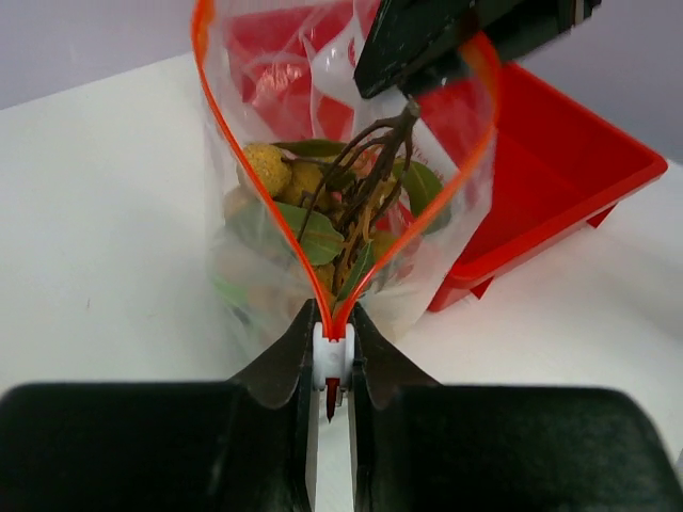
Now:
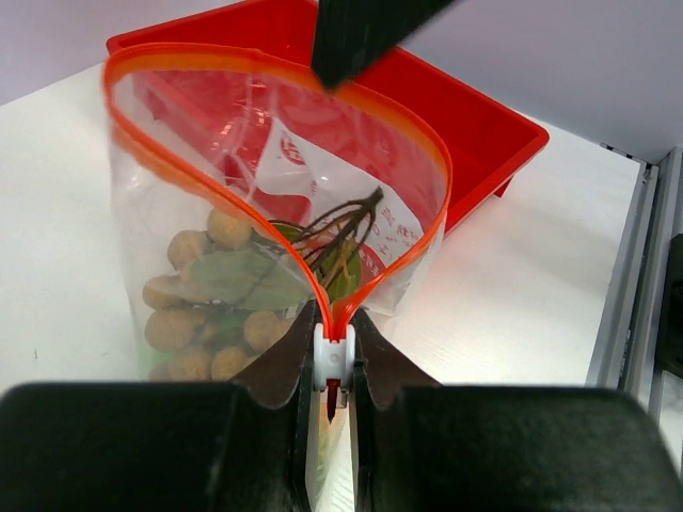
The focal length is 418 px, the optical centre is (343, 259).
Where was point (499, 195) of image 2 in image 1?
[595, 225]
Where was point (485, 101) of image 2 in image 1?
[592, 119]
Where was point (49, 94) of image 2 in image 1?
[155, 70]
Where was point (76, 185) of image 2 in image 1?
[159, 153]
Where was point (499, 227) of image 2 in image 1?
[589, 261]
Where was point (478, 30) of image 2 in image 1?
[595, 48]
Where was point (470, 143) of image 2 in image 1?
[567, 165]
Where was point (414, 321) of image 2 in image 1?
[473, 345]
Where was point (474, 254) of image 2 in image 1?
[554, 285]
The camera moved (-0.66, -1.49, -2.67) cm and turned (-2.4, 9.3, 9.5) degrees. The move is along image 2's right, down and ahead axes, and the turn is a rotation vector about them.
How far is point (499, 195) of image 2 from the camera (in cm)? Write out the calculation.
In image 1: (595, 225)
Lens distortion: small
Without the rotation = (595, 225) rotated by (2.4, -9.3, -9.5) degrees = (502, 178)
Parallax in y = 178 - 195 = -17 px
Pixels from centre = 178 - 259 = -81 px
Depth = (focal length * move down - pixels from centre * move ahead) / parallax = (418 * (-1.49) - (-81) * (-2.67)) / (-17) = (-622.82 - 216.27) / (-17) = -839.09 / (-17) = 49.4 cm
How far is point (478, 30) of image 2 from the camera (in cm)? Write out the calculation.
In image 1: (595, 48)
Lens distortion: small
Without the rotation = (595, 48) rotated by (2.4, -9.3, -9.5) degrees = (478, 10)
Parallax in y = 10 - 30 = -20 px
Pixels from centre = 10 - 259 = -249 px
Depth = (focal length * move down - pixels from centre * move ahead) / parallax = (418 * (-1.49) - (-249) * (-2.67)) / (-20) = (-622.82 - 664.83) / (-20) = -1287.65 / (-20) = 64.4 cm
